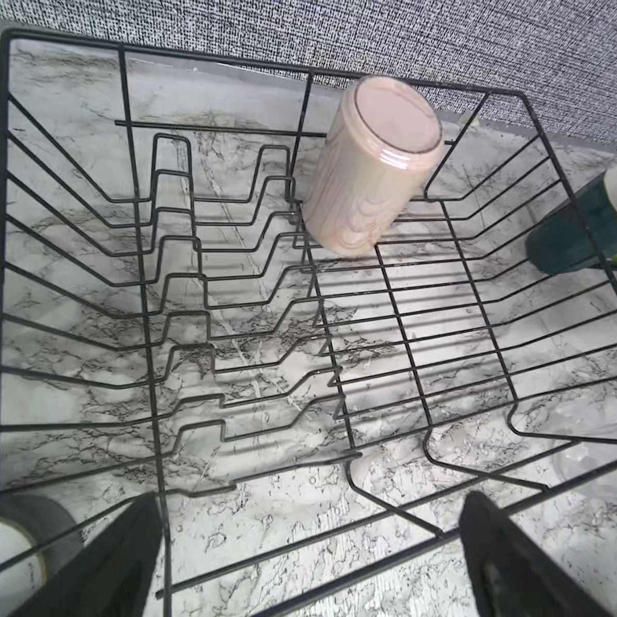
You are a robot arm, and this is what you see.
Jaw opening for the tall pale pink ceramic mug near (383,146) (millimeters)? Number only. 72
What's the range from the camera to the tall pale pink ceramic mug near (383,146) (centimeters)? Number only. 22.2
